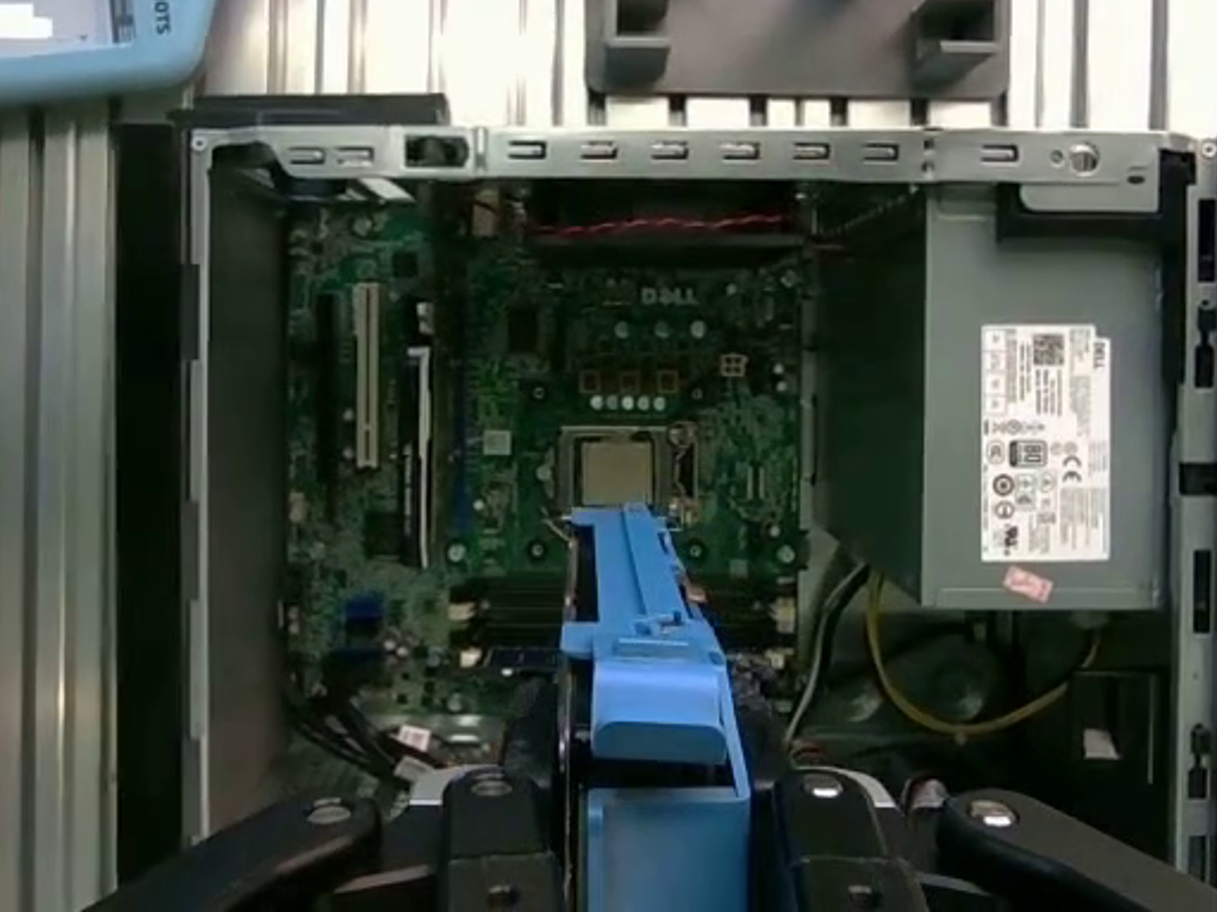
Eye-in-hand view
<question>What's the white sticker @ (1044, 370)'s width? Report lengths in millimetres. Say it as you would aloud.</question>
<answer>Forty-one millimetres</answer>
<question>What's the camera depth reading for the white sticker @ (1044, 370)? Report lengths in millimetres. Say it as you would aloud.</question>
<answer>Three hundred six millimetres</answer>
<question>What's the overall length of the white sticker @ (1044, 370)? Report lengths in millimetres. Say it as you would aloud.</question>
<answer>Seventy-six millimetres</answer>
